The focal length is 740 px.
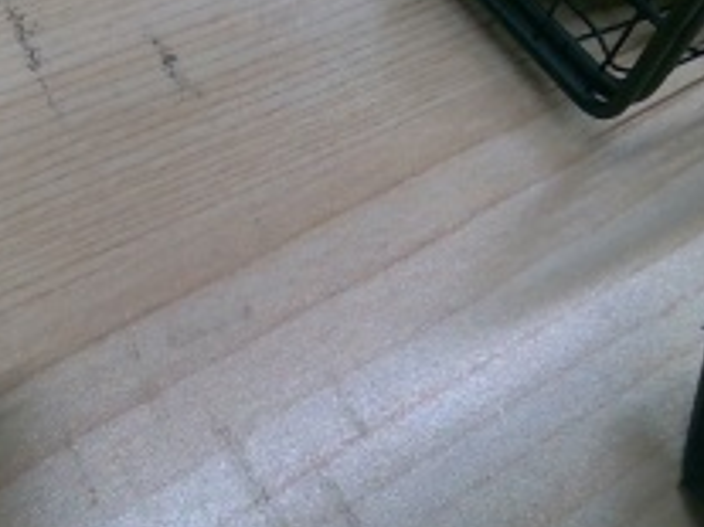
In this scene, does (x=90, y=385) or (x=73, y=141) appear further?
(x=73, y=141)

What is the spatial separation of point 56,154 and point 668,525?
104 millimetres

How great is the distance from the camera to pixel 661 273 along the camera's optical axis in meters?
0.118

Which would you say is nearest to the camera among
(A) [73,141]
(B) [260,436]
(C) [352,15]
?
(B) [260,436]

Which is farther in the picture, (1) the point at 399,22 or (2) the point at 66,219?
(1) the point at 399,22

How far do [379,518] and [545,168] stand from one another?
63 millimetres

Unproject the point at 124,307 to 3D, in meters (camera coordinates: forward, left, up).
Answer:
(0.105, 0.034, -0.006)

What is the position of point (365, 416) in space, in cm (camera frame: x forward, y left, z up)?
(10.1, -0.2, -2.1)

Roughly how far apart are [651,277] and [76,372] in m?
0.086

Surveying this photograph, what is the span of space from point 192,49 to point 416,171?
46mm

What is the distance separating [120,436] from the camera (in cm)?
9.5

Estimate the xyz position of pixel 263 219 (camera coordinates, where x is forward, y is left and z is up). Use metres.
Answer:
(0.115, 0.014, 0.007)

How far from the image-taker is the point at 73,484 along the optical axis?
0.091m

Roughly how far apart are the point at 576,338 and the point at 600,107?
37 millimetres

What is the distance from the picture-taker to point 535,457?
0.331 feet

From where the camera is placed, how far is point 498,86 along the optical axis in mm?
133

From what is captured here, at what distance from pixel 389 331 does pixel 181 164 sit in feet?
0.141

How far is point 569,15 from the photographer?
5.65 inches

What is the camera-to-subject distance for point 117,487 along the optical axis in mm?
92

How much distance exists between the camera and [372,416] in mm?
101

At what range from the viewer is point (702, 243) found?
0.122 meters

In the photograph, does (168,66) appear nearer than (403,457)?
No

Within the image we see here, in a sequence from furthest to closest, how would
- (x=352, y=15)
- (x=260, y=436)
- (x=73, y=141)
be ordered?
(x=352, y=15), (x=73, y=141), (x=260, y=436)
